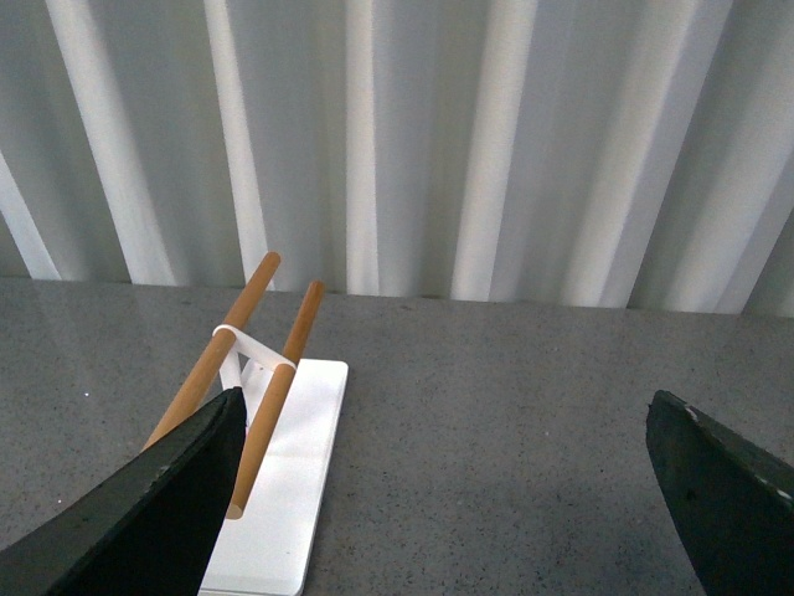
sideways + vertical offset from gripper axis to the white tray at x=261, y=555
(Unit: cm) Left 10.7 cm / down 26.6 cm
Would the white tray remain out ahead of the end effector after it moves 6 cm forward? Yes
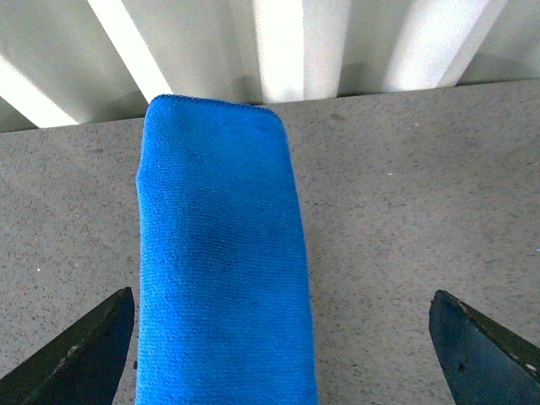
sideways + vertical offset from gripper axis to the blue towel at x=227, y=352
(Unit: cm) Left 1.8 cm / down 8.9 cm
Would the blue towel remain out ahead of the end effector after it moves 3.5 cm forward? Yes
